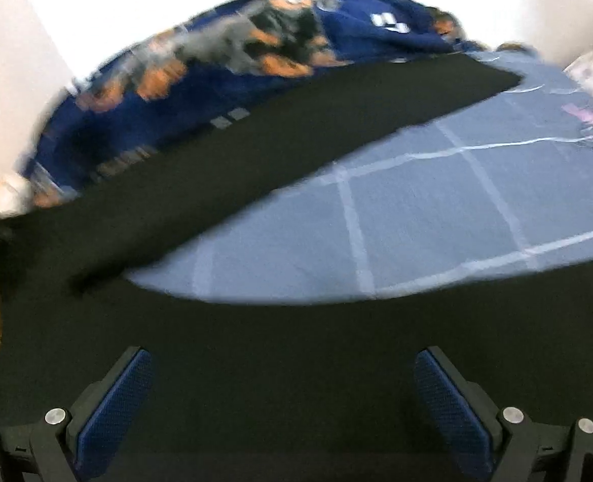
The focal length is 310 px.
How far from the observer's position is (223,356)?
18.9 centimetres

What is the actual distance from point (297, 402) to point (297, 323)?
0.051 m

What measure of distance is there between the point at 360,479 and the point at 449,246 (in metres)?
0.160

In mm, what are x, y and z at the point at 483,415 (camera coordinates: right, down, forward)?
(53, 47, 65)

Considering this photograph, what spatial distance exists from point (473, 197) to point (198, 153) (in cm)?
30.6

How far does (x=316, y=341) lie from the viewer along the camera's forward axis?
0.183 meters

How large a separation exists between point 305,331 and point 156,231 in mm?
181

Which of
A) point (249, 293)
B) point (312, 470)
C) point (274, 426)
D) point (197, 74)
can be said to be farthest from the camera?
point (197, 74)

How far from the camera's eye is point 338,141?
1.005ft

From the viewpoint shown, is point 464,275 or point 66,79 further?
point 66,79

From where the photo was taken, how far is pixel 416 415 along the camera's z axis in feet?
0.453

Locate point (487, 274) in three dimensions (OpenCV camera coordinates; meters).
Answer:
(0.128, 0.021, 0.180)

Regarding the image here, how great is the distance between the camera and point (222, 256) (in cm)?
25.4

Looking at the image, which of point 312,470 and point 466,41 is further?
point 466,41

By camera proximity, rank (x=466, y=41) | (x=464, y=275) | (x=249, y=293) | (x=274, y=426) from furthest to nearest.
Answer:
(x=466, y=41)
(x=249, y=293)
(x=464, y=275)
(x=274, y=426)

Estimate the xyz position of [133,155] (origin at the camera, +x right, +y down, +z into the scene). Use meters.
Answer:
(-0.239, -0.130, 0.406)

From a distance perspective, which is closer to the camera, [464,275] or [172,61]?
[464,275]

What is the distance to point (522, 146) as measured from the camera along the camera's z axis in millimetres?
243

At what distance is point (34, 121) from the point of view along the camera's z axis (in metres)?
0.499

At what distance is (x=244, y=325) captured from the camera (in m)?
0.201

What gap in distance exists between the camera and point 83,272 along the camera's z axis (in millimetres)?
260

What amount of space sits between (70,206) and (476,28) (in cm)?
80.9

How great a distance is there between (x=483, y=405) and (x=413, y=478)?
85 mm
